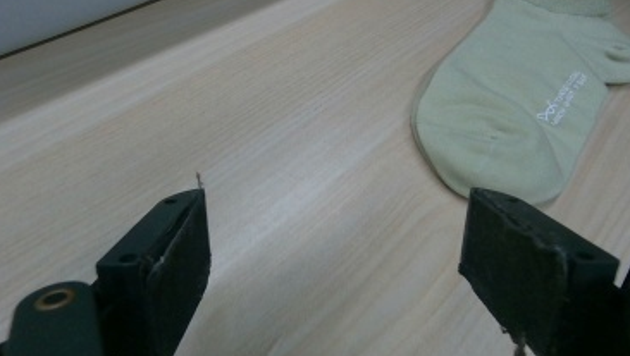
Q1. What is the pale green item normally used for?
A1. Wearing on the foot

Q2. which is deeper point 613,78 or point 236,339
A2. Point 613,78.

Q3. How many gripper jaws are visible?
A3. Two gripper jaws are visible.

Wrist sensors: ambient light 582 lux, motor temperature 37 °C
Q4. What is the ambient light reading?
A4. The ambient light reading is 582 lux.

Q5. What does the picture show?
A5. A pale green sock with white printing lies on a light wood-grain surface, with black gripper jaws in the foreground.

